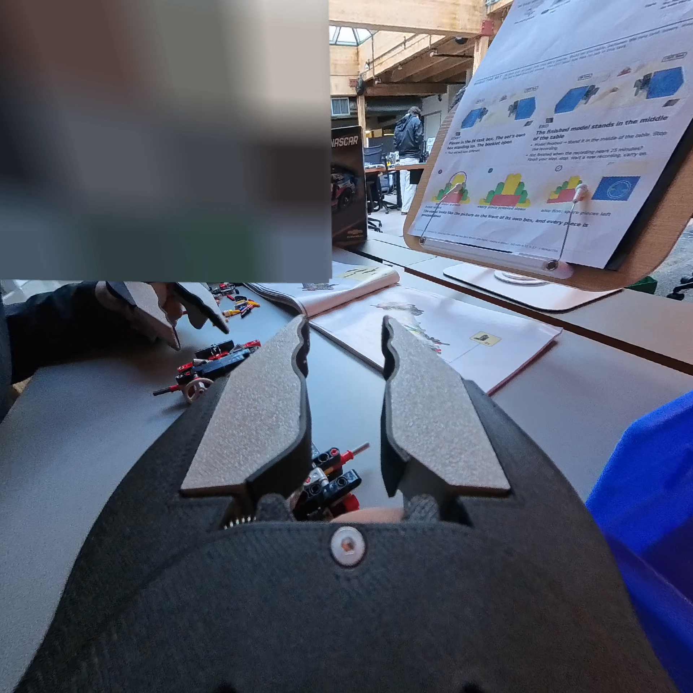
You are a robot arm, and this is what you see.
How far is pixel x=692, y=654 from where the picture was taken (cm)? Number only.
9.0
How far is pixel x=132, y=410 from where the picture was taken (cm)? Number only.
29.2
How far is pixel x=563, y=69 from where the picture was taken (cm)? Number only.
34.7
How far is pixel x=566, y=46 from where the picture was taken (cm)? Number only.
35.1
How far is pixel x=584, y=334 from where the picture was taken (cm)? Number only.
33.3
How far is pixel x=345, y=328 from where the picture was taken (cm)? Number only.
38.8
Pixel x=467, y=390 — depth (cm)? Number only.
9.0
